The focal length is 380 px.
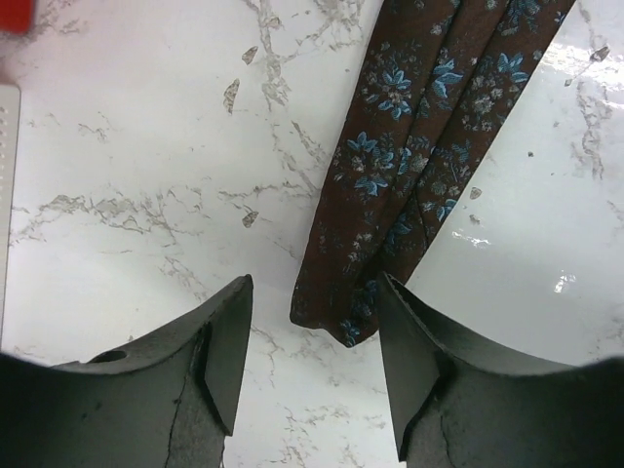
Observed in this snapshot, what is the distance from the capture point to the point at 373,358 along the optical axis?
20.1 centimetres

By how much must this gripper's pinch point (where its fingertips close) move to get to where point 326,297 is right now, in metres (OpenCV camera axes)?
(0.005, 0.010, 0.026)

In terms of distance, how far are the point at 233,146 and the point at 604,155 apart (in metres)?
0.17

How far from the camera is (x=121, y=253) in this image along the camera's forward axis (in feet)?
0.73

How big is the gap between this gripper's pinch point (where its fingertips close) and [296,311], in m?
0.04

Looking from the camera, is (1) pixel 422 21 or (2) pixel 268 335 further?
(2) pixel 268 335

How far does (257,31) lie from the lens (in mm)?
179

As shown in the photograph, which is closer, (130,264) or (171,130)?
(171,130)

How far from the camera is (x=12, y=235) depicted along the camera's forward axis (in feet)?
0.78

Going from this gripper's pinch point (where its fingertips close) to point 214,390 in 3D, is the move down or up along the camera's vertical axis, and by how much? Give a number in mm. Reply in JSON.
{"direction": "down", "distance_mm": 19}

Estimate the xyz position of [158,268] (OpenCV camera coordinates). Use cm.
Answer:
(-9.2, 1.9, 22.0)

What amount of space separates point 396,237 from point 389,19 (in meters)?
0.09

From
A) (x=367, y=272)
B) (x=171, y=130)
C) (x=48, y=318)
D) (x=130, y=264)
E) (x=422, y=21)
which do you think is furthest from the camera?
(x=48, y=318)

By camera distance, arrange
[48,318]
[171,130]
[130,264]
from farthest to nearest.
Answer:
[48,318]
[130,264]
[171,130]

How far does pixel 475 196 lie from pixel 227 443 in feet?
0.46

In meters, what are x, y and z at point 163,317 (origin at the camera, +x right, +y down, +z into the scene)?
(-0.092, 0.049, 0.226)

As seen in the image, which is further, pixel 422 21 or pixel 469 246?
pixel 469 246

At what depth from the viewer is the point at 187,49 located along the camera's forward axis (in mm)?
189

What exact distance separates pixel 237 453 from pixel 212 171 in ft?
0.57

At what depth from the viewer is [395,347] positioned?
0.11 m

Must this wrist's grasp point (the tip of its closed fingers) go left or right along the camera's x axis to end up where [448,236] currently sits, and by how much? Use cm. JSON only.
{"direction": "right", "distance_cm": 6.3}

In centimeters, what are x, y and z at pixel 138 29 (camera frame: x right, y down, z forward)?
(-9.1, -10.4, 19.2)

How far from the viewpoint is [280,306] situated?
207 millimetres

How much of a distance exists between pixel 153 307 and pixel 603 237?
234mm

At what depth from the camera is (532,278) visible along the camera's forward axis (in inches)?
6.87

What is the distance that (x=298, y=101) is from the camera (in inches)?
7.16

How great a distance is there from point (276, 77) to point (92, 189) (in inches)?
4.97
